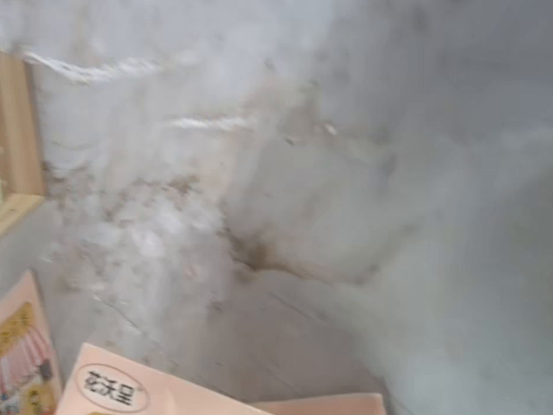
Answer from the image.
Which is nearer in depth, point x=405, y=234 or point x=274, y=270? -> Measured from the camera, the closer of point x=405, y=234 and point x=274, y=270 is point x=405, y=234.
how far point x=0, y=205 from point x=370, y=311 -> Point x=370, y=311 lies at a distance from point x=0, y=205 of about 28.0 cm.
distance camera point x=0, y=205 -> The depth of point x=0, y=205 is 27.9 cm.
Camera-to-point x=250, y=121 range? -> Seen from the camera, point x=250, y=121 lies at a depth of 20.4 cm.
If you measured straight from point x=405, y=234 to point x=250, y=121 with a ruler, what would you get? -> The vector from point x=405, y=234 to point x=250, y=121 has a length of 9.1 cm.
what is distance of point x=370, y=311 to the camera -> The distance between the lens and point x=370, y=311 is 16.5 cm.
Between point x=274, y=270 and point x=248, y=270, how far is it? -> Taking depth into account, point x=248, y=270 and point x=274, y=270 are 1.4 cm apart.
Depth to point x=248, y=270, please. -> Relative to the camera, point x=248, y=270 sits at a depth of 19.4 cm.
